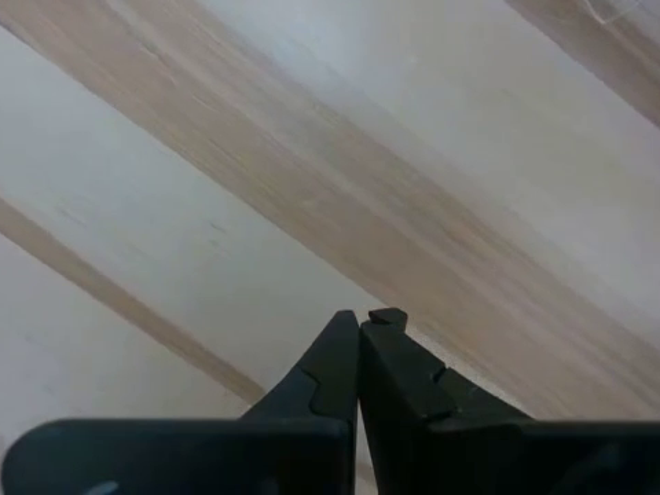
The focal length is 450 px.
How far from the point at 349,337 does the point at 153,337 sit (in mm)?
62

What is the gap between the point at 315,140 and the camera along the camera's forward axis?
12.4 cm

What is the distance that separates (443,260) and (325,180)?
1.61 inches

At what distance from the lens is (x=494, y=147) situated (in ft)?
0.428

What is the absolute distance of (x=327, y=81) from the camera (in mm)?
124

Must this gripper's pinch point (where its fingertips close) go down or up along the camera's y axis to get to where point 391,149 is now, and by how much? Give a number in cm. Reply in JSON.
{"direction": "up", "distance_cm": 4.7}

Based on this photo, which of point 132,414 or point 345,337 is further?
point 132,414

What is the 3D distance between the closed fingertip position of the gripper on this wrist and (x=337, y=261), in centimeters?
2.3

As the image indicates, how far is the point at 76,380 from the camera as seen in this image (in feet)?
0.387

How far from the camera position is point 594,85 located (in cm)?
13.3

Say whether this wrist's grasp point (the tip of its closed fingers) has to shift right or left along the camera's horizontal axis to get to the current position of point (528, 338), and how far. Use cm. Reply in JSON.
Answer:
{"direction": "right", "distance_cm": 5.2}

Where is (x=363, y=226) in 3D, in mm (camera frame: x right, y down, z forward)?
(9, -6, 127)

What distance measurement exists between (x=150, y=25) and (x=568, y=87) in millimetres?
119

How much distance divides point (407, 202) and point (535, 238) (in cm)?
4.0

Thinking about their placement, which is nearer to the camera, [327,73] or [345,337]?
[345,337]

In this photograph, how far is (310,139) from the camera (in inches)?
4.88

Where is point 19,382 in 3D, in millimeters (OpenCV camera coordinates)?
(-83, 36, 116)

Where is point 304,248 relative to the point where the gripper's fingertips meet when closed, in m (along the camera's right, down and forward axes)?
(-0.014, -0.019, 0.015)

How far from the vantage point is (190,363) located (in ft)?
0.399

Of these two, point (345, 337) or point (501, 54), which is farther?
point (501, 54)

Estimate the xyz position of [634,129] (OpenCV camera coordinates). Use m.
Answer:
(0.090, -0.035, 0.135)

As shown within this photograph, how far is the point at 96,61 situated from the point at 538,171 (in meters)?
0.127

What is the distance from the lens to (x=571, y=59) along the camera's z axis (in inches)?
5.21

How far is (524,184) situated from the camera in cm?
13.2

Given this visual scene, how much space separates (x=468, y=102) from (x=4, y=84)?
0.126 meters
